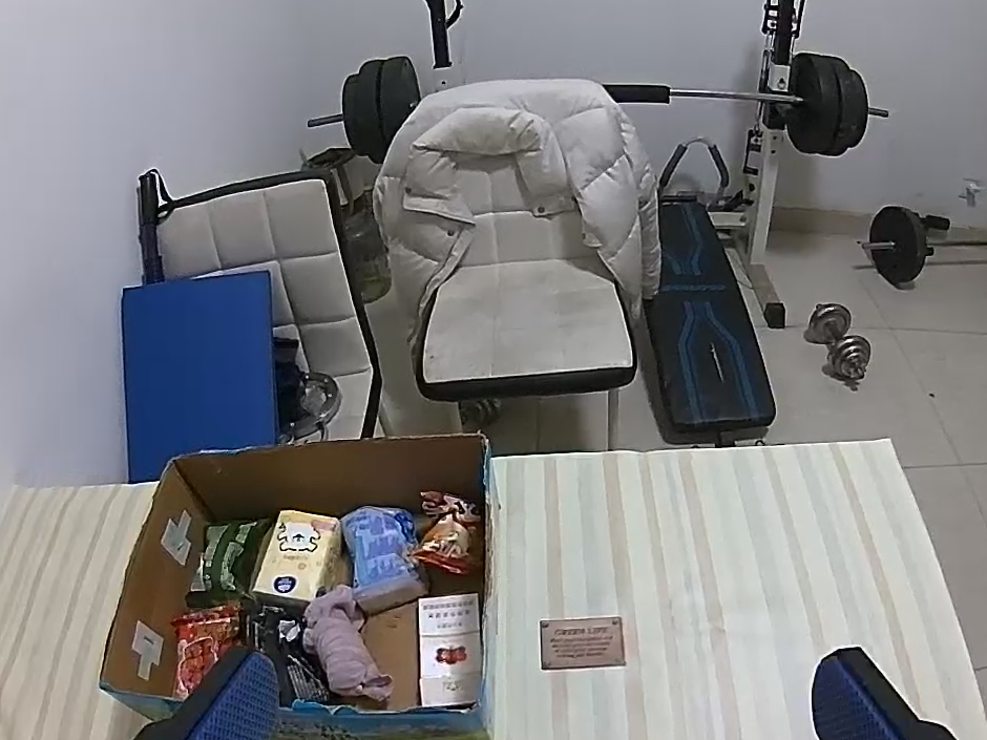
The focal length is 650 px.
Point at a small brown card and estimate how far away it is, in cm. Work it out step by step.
Location: (582, 642)
Opposite edges: (541, 645), (624, 641)
Apparent span = √((624 - 541)² + (645 - 641)²) = 83 px
Physical span ≈ 7.5 cm
Distance from the camera = focal length · physical span / apparent span = 650 · 7.5 / 83 = 58.7 cm
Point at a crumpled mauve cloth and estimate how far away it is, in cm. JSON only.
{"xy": [343, 648], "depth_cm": 51.8}
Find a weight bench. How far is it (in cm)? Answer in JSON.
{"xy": [706, 343], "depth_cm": 167.3}
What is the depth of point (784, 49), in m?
1.490
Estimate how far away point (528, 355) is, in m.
1.269
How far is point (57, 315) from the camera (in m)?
0.801
